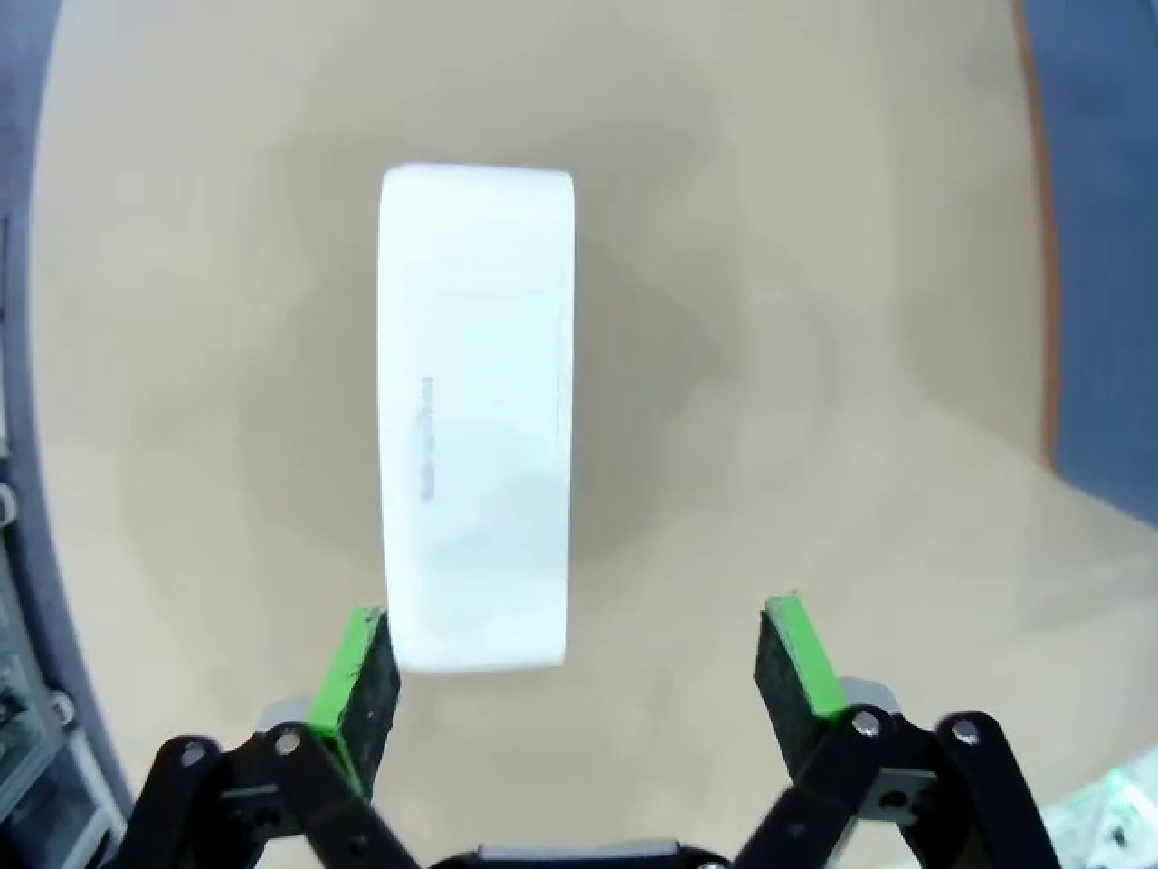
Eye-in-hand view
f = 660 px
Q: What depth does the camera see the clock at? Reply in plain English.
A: The clock appears at a camera distance of 6.2 in.
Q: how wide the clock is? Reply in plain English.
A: To grasp the clock, the gripper must open about 1.9 in.
